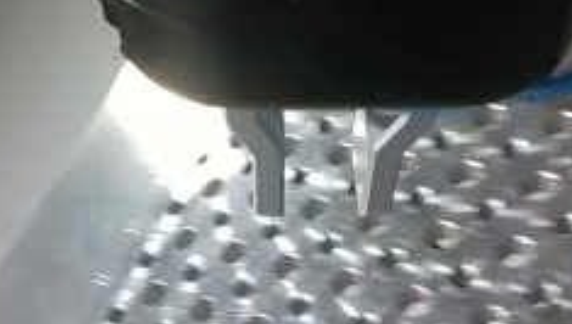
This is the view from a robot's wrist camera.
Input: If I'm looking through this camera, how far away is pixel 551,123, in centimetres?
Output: 20.9
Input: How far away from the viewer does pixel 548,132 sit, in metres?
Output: 0.208
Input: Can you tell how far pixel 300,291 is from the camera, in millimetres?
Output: 210
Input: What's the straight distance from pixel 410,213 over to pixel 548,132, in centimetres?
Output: 4.4
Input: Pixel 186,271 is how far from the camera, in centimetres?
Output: 23.1
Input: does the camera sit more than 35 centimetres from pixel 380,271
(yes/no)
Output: No
